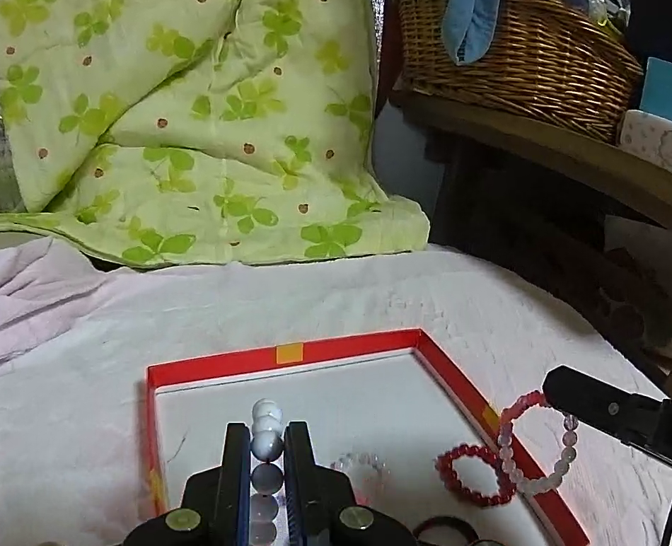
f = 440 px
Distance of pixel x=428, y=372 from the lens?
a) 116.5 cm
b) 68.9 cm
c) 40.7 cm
c) 40.7 cm
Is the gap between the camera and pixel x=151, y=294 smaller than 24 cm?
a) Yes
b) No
b) No
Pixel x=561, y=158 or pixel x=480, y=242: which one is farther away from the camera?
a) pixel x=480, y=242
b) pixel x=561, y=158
a) pixel x=480, y=242
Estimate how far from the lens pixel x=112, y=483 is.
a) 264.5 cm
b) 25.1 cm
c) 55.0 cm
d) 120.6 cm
b) 25.1 cm
